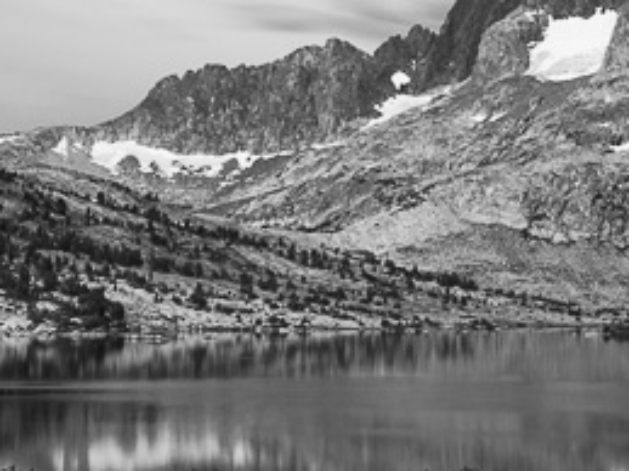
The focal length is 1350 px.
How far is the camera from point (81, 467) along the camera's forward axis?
69.9 meters

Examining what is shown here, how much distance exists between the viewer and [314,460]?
7274cm

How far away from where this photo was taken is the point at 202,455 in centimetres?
7323

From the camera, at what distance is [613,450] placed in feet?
250

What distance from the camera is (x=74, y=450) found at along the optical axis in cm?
7548

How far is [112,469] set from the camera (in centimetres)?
6913

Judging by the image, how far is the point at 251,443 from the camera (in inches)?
3074

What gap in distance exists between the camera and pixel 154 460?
236ft

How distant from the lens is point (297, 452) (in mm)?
74847
